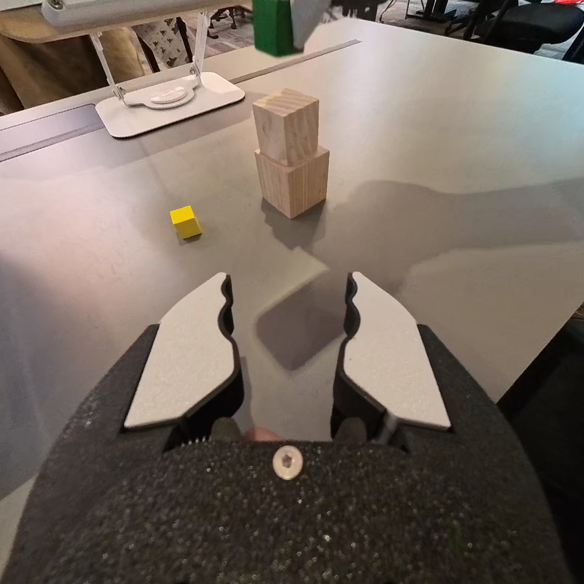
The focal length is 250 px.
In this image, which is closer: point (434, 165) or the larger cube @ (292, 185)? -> the larger cube @ (292, 185)
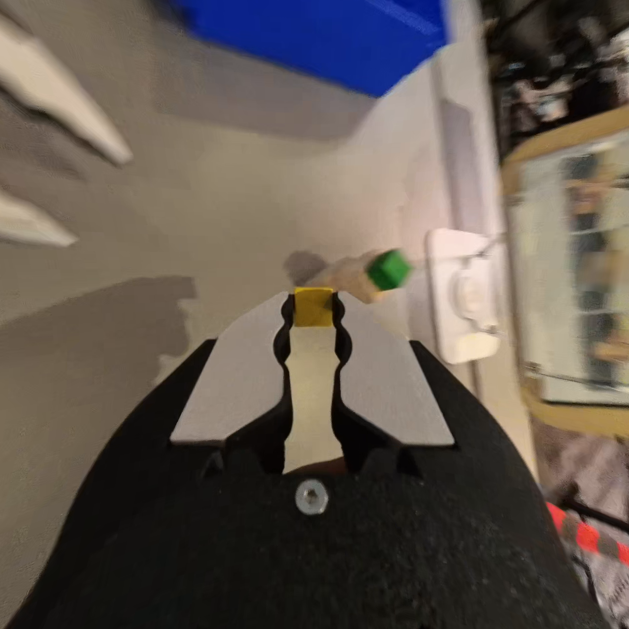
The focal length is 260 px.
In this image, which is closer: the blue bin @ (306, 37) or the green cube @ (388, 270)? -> the green cube
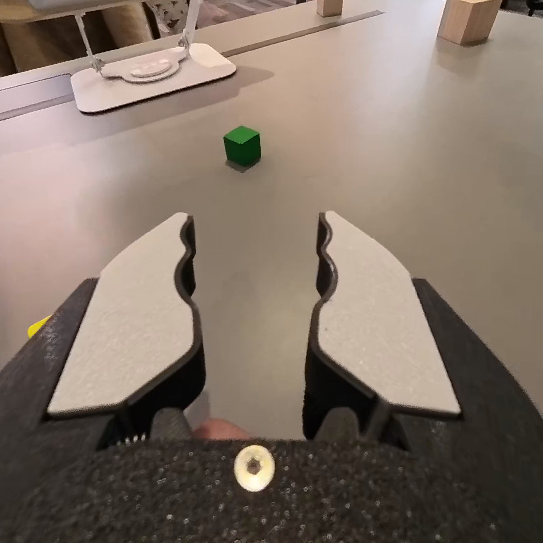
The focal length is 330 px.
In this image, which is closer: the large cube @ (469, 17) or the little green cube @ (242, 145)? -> the little green cube
